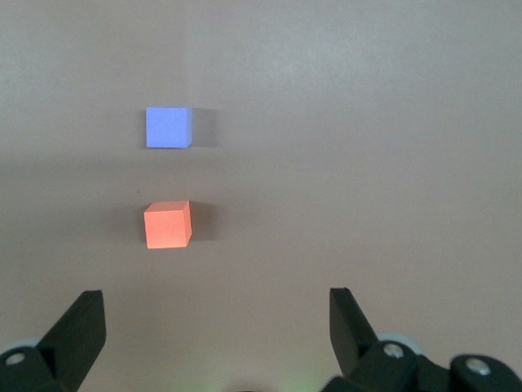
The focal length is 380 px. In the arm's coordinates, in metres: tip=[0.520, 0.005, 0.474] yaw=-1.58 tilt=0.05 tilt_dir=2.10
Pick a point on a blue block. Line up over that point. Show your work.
Blue block: at (168, 124)
Spot straight below the gripper: (244, 151)
Gap right in the picture: about -0.110 m
Gap up in the picture: about 0.051 m
Picture right, in the arm's axes = (cos(yaw), sin(yaw)) = (cos(-1.58), sin(-1.58)) = (-0.009, -1.000)
Picture up, in the arm's axes = (-sin(yaw), cos(yaw)) = (1.000, -0.009)
Move = gap right * picture right + gap up * picture up = -0.110 * (-0.009, -1.000) + 0.051 * (1.000, -0.009) = (0.052, 0.110) m
Target = tip + move = (0.520, 0.005) + (0.052, 0.110) = (0.572, 0.115) m
Length of the move = sqrt(0.052^2 + 0.110^2) = 0.122 m
Lined up already (within 0.02 m)? 0.122 >= 0.02, so no
